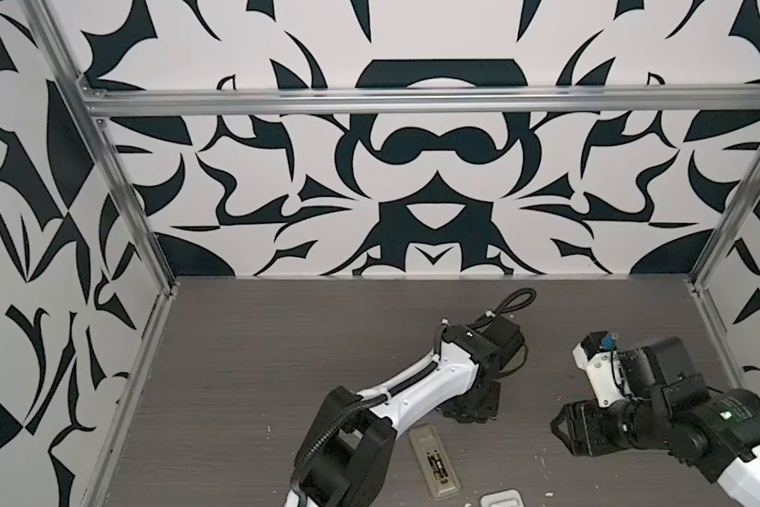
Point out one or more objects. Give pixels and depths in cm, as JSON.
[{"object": "white remote control", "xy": [442, 478], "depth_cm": 91.9}]
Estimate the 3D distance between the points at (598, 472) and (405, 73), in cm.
73.6
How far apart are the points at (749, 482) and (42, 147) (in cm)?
103.7
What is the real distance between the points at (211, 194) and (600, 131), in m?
0.745
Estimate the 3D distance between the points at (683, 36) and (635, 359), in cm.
60.2
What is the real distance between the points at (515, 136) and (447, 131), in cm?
12.7
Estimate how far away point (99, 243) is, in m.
1.031
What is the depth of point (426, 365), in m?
0.707
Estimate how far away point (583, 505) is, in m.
0.902
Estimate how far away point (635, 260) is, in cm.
125.1
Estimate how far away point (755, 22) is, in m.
0.874
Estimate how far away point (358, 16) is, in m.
0.864
